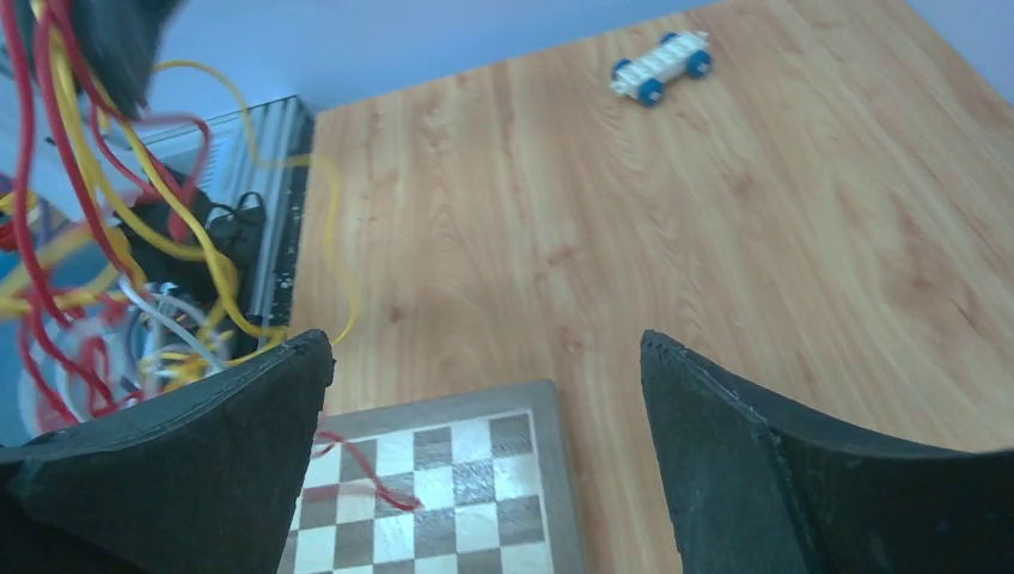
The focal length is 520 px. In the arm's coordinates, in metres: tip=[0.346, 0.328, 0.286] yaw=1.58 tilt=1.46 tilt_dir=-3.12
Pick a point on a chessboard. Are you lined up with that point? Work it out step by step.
Chessboard: pixel (470, 459)
Where the gripper would land if lowered straight down: (562, 503)
Gap right in the picture: about -0.067 m
Gap up in the picture: about 0.034 m
Picture right, in the arm's axes = (cos(yaw), sin(yaw)) = (cos(1.58), sin(1.58)) = (-0.009, 1.000)
Picture up, in the arm's axes = (-sin(yaw), cos(yaw)) = (-1.000, -0.009)
Move = gap right * picture right + gap up * picture up = -0.067 * (-0.009, 1.000) + 0.034 * (-1.000, -0.009) = (-0.033, -0.067) m
New position = tip + move = (0.346, 0.328) + (-0.033, -0.067) = (0.313, 0.261) m
Length of the move = sqrt((-0.033)^2 + (-0.067)^2) = 0.075 m
Lined up (within 0.02 m)? 0.075 >= 0.02, so no
